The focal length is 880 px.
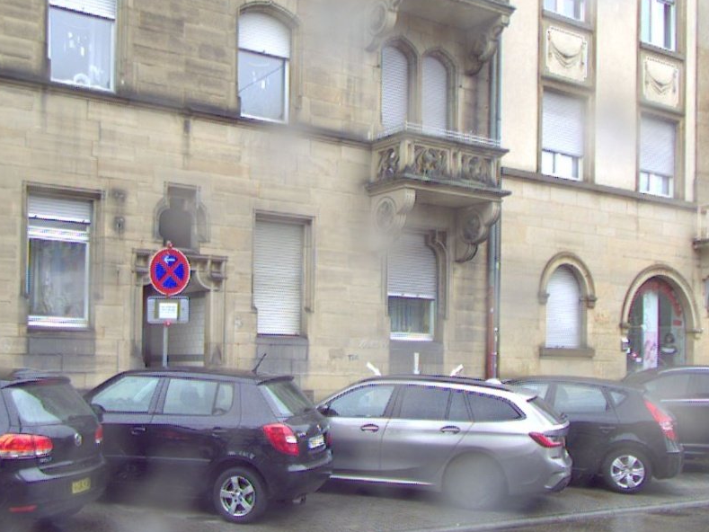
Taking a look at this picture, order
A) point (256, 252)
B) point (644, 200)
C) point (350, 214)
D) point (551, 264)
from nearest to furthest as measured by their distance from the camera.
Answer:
point (256, 252) < point (350, 214) < point (551, 264) < point (644, 200)

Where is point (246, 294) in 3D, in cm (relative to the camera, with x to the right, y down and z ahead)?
(-195, 48, 1579)

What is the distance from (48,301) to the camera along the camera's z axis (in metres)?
13.9

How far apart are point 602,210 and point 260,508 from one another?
15185mm

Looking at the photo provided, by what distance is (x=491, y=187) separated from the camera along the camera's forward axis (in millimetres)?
18345

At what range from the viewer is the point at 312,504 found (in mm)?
9349

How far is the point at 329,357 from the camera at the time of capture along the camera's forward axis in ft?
55.5

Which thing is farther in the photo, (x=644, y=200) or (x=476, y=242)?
(x=644, y=200)

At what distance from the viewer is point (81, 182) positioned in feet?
46.1

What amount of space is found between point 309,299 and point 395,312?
2.84 m

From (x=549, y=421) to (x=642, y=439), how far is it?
2479mm

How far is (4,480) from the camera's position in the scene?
272 inches

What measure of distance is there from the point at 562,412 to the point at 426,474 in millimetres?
1707

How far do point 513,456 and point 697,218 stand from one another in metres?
16.0

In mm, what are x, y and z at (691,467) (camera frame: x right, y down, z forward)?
(5187, 3037, 14303)

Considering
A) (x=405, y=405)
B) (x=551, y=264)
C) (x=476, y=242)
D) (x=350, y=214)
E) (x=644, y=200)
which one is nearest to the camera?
(x=405, y=405)

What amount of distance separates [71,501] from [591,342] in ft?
53.0

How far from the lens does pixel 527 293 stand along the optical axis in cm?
2035

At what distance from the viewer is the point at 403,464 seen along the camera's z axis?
1060 cm

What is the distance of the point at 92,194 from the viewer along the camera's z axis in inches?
560

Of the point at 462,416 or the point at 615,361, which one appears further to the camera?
the point at 615,361

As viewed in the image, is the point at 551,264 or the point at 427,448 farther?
the point at 551,264

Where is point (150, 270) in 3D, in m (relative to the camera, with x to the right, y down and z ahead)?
(-2.68, 0.05, 11.42)
